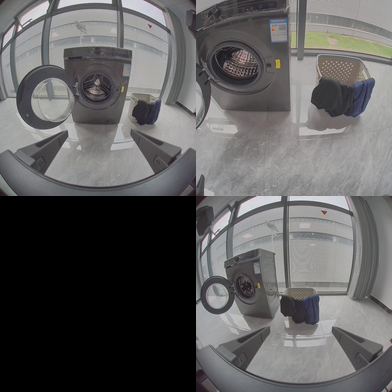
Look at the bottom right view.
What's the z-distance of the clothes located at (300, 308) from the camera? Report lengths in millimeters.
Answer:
It's 663 mm away.
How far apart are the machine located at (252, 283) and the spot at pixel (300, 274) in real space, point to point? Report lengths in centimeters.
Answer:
Approximately 93.1 cm.
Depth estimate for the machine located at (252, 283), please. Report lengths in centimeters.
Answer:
64.9 cm or so.
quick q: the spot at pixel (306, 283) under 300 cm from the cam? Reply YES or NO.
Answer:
YES.
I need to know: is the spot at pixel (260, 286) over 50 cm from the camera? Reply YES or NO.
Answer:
YES.
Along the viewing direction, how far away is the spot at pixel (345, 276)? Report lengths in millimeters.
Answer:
About 1247 mm.
